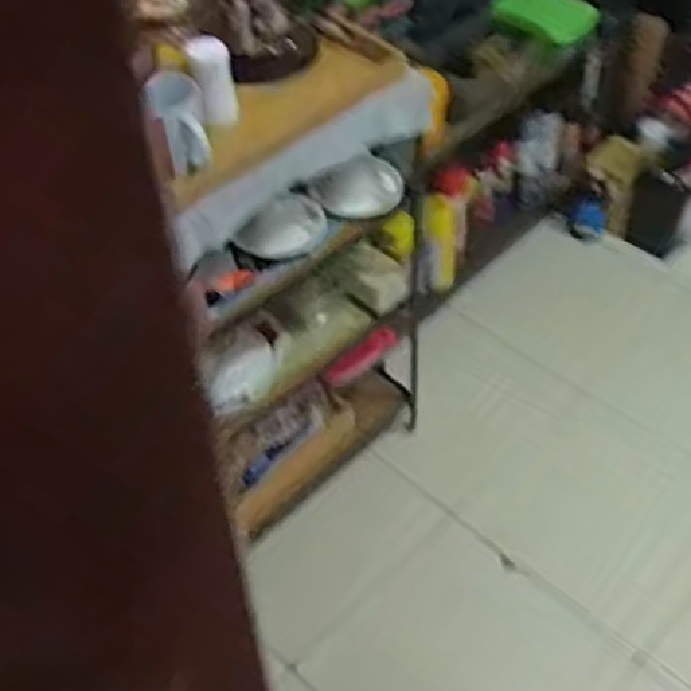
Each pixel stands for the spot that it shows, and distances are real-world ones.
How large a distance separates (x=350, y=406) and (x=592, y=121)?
856mm

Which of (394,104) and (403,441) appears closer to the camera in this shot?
(394,104)

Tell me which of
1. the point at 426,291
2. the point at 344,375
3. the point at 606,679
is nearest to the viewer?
the point at 606,679

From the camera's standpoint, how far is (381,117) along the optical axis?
4.195 feet

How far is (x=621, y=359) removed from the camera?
6.344 ft

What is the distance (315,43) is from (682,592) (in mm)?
1032

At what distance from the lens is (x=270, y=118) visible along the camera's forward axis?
4.107 feet

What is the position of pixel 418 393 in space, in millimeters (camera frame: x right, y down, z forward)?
(136, 88, 1795)

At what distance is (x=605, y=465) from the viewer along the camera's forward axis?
1767mm

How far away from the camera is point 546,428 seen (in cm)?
181.5

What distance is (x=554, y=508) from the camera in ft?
5.602

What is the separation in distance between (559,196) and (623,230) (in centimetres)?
15.9

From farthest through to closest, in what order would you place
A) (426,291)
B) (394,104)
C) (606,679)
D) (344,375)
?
(426,291)
(344,375)
(606,679)
(394,104)

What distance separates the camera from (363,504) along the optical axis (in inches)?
66.84

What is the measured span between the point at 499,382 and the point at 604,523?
344 millimetres

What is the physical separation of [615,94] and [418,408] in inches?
32.91

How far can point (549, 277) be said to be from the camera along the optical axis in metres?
2.032

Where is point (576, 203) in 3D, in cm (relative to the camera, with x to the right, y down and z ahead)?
(49.5, -30.5, 204.7)

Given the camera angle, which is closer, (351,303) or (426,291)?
(351,303)

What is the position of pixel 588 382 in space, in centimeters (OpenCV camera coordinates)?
(48.2, 7.3, 190.8)

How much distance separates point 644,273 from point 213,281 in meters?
1.103

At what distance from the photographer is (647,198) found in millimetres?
2023

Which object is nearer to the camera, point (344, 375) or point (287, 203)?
point (287, 203)
